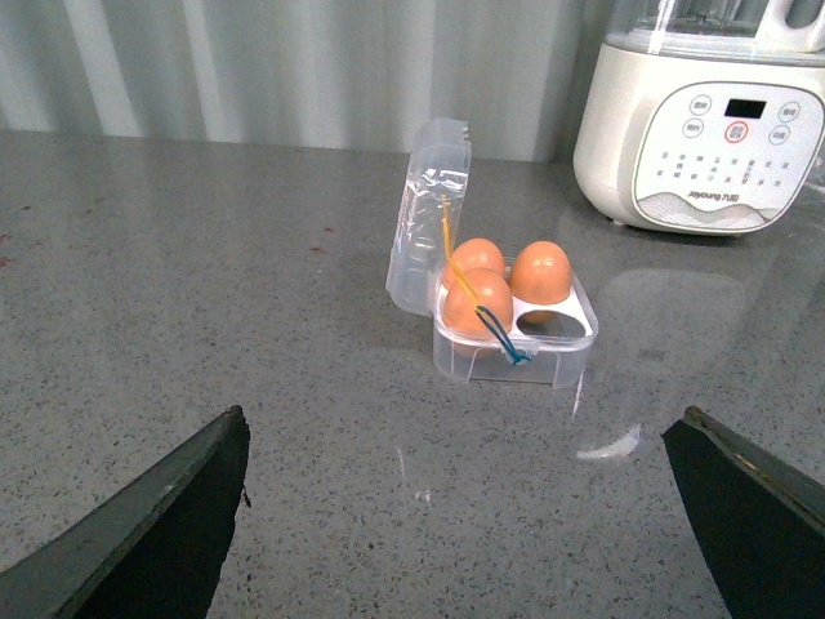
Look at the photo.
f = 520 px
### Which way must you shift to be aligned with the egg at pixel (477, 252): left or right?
right

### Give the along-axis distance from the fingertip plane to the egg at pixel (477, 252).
roughly 23.7 cm

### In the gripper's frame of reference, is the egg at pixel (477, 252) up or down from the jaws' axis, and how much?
6.3 cm down

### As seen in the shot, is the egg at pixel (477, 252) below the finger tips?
no

